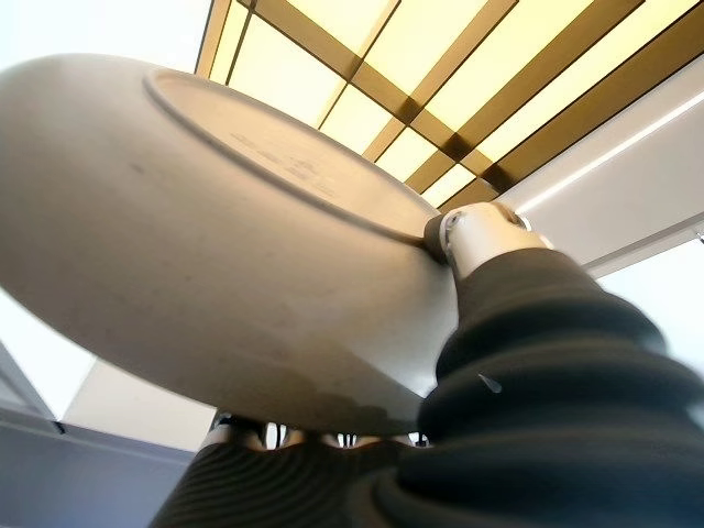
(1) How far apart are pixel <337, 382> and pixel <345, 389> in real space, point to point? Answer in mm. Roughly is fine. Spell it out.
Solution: three millimetres
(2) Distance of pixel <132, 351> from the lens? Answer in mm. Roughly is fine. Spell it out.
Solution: seventy-two millimetres
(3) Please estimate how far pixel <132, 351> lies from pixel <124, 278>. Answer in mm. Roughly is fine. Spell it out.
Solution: sixteen millimetres
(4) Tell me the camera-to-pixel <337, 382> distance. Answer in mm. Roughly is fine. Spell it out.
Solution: seventy-eight millimetres
